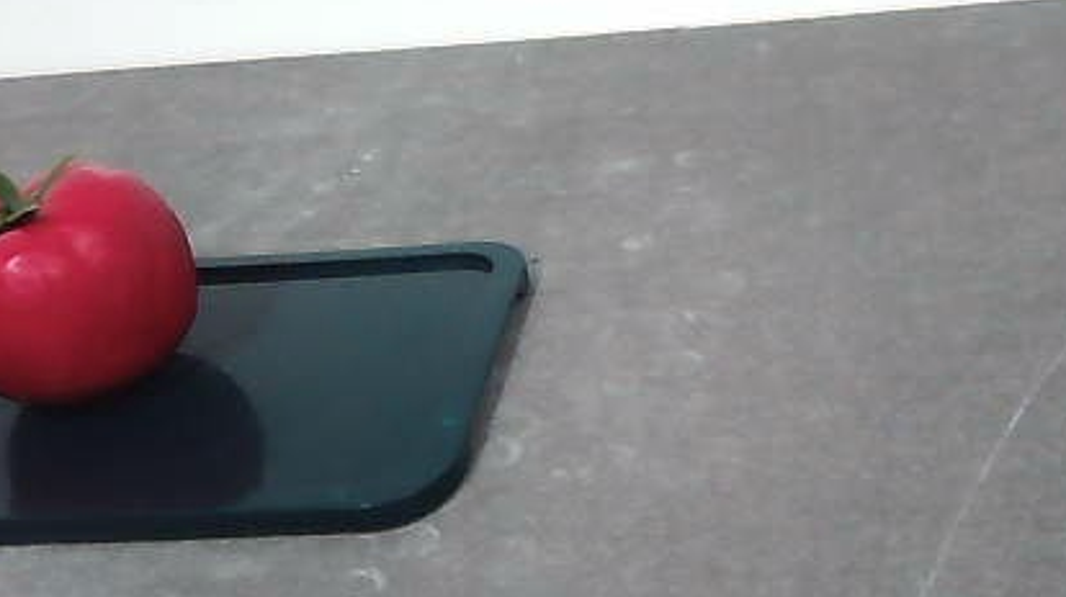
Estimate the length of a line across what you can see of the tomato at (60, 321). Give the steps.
True size ≈ 7.0 cm
Opposite edges: (42, 179), (70, 399)
Size in pixels = √((70 - 42)² + (399 - 179)²) = 222 px
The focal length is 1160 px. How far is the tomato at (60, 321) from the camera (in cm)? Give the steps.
Distance from the camera = focal length × true size / size in pixels = 1160 × 7.0 / 222 = 36.6 cm
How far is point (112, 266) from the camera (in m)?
0.360
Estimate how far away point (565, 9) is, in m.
0.683
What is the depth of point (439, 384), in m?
0.378
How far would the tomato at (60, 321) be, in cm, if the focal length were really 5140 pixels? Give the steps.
Distance from the camera = focal length × true size / size in pixels = 5140 × 7.0 / 222 = 162.1 cm
